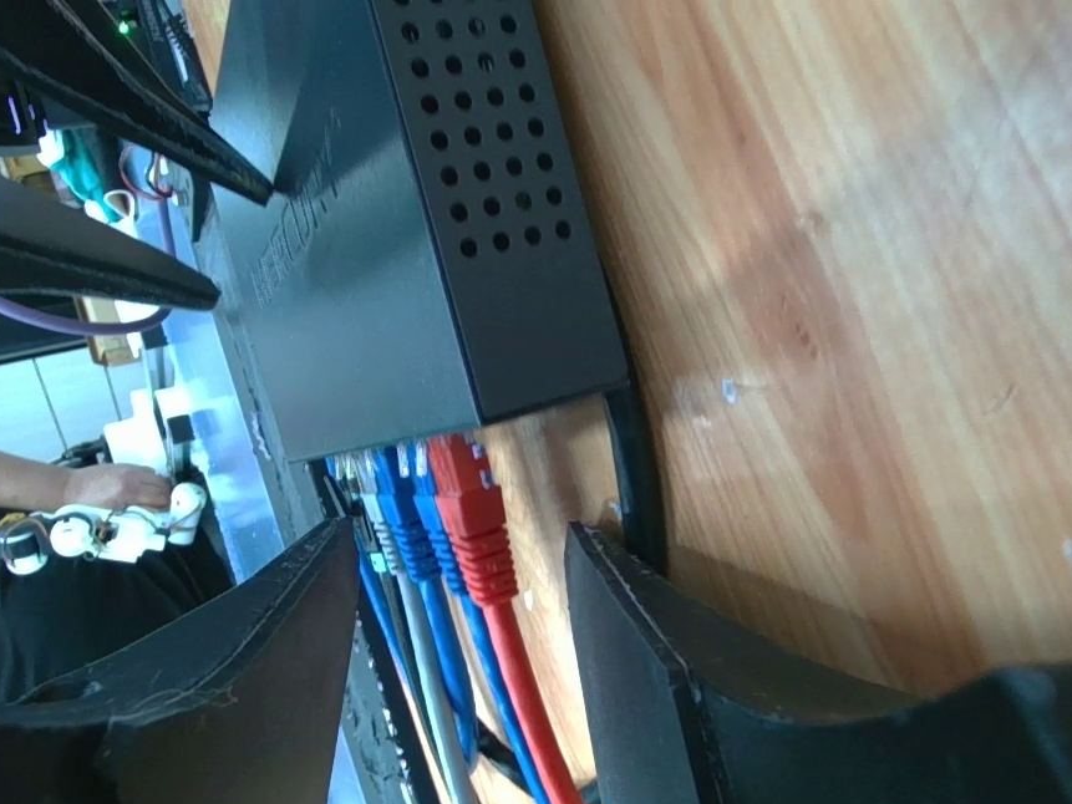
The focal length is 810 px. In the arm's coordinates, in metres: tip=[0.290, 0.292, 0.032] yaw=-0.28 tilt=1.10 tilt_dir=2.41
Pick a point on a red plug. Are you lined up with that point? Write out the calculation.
Red plug: at (471, 489)
Where the gripper would land, going straight down: (468, 537)
Error right in the picture ≈ -0.002 m
Error up in the picture ≈ 0.009 m
Picture right, in the arm's axes = (cos(yaw), sin(yaw)) = (cos(-0.28), sin(-0.28)) = (0.961, -0.276)
Picture up, in the arm's axes = (-sin(yaw), cos(yaw)) = (0.276, 0.961)
Move = error right × picture right + error up × picture up = -0.002 × (0.961, -0.276) + 0.009 × (0.276, 0.961) = (0.001, 0.009) m
New position = tip + move = (0.290, 0.292) + (0.001, 0.009) = (0.291, 0.301) m
Length of the move = √(0.001² + 0.009²) = 0.009 m
Lined up (within 0.02 m)? 0.009 < 0.02, so yes
